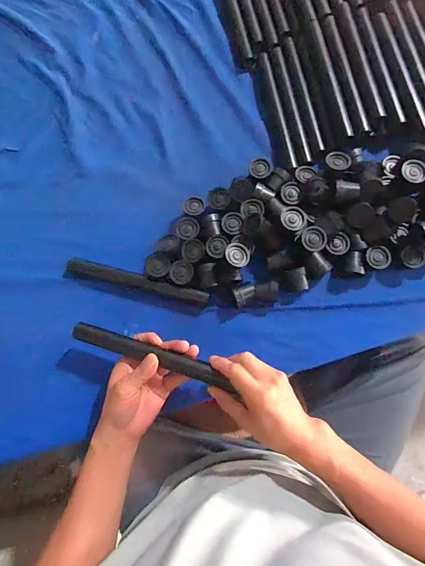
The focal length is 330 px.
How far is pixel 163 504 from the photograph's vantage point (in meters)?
0.413

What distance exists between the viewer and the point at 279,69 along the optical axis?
0.557 metres

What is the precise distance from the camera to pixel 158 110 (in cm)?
55.9

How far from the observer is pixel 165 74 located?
574 mm

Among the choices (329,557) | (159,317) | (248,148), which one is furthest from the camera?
(248,148)

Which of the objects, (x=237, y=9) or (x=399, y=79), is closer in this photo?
(x=399, y=79)

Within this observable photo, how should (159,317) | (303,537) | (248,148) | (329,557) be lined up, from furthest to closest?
1. (248,148)
2. (159,317)
3. (303,537)
4. (329,557)

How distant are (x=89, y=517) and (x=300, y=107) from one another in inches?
25.64

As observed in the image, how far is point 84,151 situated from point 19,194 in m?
0.127

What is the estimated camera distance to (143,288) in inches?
19.46

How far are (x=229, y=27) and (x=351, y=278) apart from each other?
0.476 metres

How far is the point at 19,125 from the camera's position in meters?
0.559

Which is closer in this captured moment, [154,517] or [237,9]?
[154,517]

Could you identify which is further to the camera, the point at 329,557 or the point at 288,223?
the point at 288,223

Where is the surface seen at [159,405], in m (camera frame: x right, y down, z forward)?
(-0.073, 0.168, 0.458)

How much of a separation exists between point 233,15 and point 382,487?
29.03 inches

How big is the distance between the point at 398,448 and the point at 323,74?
0.626 m

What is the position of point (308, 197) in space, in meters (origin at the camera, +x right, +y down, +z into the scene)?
(0.143, -0.126, 0.494)

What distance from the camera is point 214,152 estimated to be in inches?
21.58

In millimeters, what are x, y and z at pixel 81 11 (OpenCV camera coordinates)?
(-233, -485, 596)

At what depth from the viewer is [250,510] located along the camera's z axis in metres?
0.371

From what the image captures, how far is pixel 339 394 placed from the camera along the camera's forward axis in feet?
1.872

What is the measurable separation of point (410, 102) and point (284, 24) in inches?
9.72
